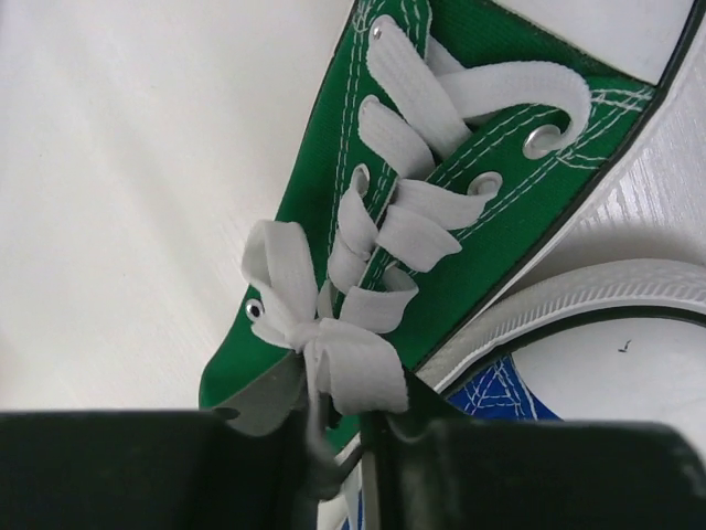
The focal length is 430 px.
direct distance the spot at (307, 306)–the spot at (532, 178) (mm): 67
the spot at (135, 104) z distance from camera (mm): 178
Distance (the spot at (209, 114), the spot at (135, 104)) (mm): 35
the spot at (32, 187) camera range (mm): 211
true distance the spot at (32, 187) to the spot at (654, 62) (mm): 254
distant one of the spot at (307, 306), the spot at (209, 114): spot at (209, 114)
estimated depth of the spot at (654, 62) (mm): 97
